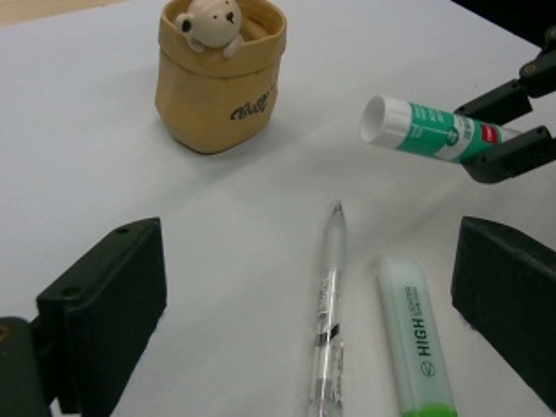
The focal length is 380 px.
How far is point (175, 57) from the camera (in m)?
0.217
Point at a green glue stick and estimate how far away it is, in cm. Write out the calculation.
Position in the image: (405, 127)
Opposite edges: (362, 116), (487, 147)
Apparent span = √((487 − 362)² + (147 − 116)²) = 129 px
Real span ≈ 6.7 cm
Depth = focal length × real span ÷ apparent span = 380 × 6.7 ÷ 129 = 19.7 cm
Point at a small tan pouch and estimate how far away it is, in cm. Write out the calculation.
Position in the image: (215, 92)
Opposite edges: (158, 72), (276, 78)
Apparent span = √((276 − 158)² + (78 − 72)²) = 118 px
Real span ≈ 7.4 cm
Depth = focal length × real span ÷ apparent span = 380 × 7.4 ÷ 118 = 23.8 cm
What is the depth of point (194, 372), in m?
0.175
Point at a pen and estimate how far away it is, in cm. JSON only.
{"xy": [324, 402], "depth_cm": 17.0}
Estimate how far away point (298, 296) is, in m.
0.207
